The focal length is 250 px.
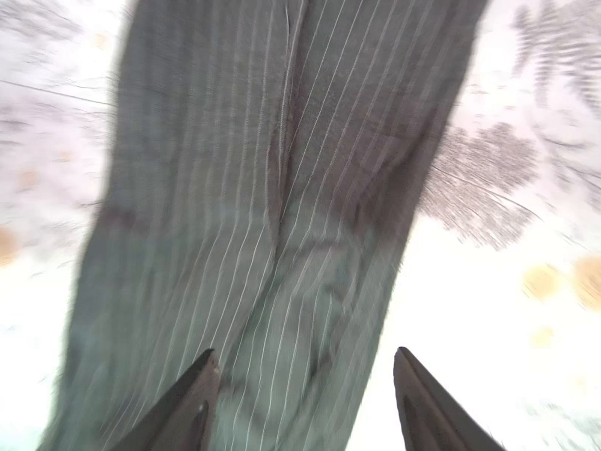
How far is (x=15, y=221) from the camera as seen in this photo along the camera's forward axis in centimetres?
23.7

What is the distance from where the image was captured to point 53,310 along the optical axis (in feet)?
0.771

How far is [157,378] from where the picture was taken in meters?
0.224

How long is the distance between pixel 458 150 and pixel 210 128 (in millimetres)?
197

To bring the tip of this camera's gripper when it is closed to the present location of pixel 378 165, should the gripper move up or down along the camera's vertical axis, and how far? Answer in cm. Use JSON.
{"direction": "up", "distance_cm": 9.2}

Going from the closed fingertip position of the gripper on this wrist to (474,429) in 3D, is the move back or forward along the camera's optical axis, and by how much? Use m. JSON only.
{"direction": "back", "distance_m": 0.036}

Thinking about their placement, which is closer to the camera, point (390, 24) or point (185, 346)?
point (390, 24)

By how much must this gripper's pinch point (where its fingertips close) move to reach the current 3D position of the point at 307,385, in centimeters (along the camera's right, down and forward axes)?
(0.4, 7.3, 11.2)

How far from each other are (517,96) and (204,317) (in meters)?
0.293

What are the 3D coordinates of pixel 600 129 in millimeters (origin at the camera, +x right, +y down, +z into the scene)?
(217, -65, 175)

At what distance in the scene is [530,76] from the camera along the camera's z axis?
0.180m

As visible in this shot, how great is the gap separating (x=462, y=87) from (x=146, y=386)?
344mm

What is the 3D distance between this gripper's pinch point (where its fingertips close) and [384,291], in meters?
0.121

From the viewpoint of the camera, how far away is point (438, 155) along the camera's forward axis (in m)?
0.190

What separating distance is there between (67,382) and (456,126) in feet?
1.269

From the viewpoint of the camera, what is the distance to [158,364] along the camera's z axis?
22.3cm

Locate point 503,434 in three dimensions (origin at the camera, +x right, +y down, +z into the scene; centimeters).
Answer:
(15.4, 14.8, 19.1)

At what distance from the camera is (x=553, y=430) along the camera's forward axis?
0.186 meters

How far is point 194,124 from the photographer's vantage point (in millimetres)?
213

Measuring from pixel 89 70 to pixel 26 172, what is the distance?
10.4cm

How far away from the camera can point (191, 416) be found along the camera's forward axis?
0.076m

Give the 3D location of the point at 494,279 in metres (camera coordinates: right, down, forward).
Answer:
(0.146, 0.038, 0.188)

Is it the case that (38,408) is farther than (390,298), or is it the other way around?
(38,408)

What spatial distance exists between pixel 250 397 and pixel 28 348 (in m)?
0.209
